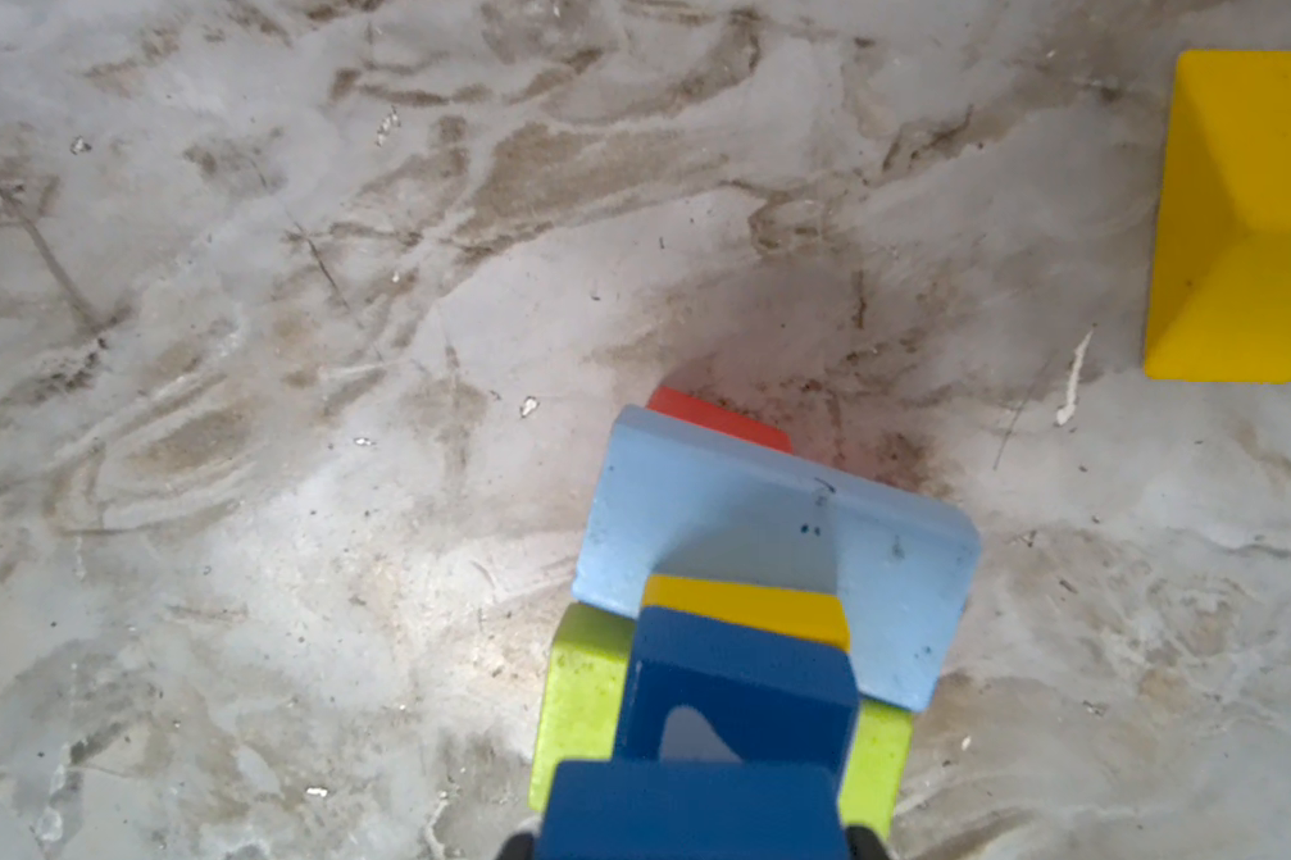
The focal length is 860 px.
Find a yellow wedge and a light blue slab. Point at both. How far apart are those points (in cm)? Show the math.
Yellow wedge: pixel (1266, 221), depth ≈ 13.8 cm
Light blue slab: pixel (759, 524), depth ≈ 13.4 cm
Offset in the image plane ≈ 9.3 cm
Depth offset = 13.8 - 13.4 = 0.4 cm
Straight-line distance = √(offset in the image plane² + depth offset²) = √(9.3² + 0.4²) = 9.3 cm
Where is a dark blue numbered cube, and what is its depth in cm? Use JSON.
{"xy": [739, 695], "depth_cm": 10.8}
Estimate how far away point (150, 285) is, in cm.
18.0
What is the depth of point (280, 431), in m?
0.18
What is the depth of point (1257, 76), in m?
0.16
